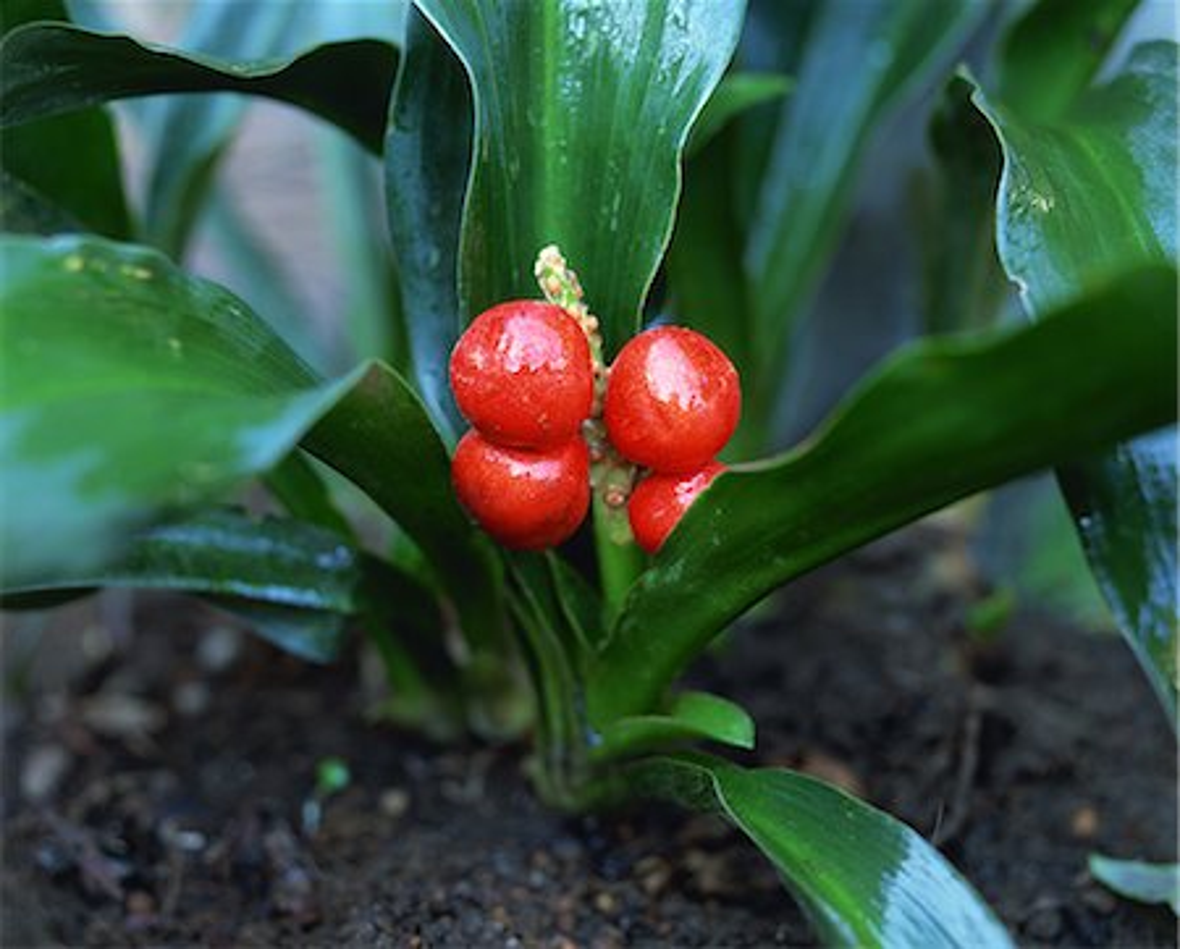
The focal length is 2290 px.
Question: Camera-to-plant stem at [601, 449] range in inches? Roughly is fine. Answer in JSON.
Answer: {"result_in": 8}

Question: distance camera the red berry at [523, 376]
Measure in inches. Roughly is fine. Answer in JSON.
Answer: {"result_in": 7}

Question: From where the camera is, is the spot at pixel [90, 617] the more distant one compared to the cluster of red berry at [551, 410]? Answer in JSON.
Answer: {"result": true}

